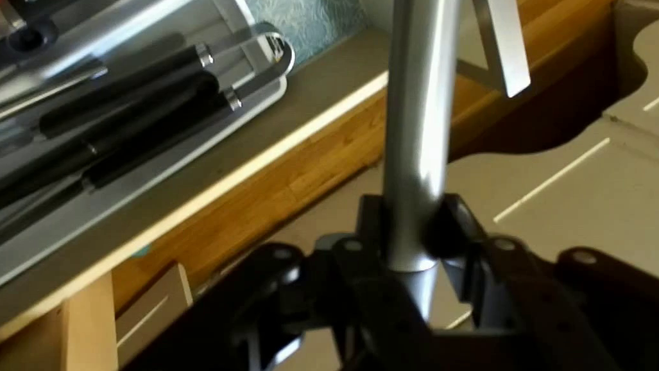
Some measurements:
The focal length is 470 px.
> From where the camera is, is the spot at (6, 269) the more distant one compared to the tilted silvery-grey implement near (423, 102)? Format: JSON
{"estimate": true}
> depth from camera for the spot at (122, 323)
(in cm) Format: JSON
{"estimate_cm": 99.4}
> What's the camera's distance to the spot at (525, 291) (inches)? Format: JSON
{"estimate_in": 4.0}
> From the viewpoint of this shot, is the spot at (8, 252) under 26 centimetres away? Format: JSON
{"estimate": false}
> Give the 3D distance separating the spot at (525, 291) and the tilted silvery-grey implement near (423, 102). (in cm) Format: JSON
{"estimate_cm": 6.1}
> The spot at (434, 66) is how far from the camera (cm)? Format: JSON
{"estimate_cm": 13.4}
